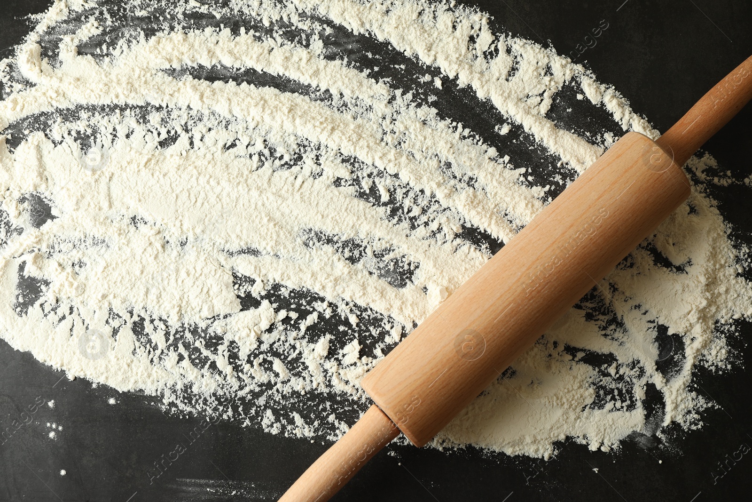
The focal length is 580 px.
Camera distance of the rolling pin barrel near (526, 286)? Give it in inches. Use a full sentence. In this image, the depth of the rolling pin barrel near (526, 286) is roughly 14.2 inches.
Tell me the width of the rolling pin barrel near (526, 286) in the real world. Give it in inches. Use a full sentence. The real width of the rolling pin barrel near (526, 286) is roughly 2.1 inches.
How much does the rolling pin barrel near (526, 286) measure along its longest side? Give it in inches. Use a full sentence. The longest visible dimension of the rolling pin barrel near (526, 286) is 9.4 inches.
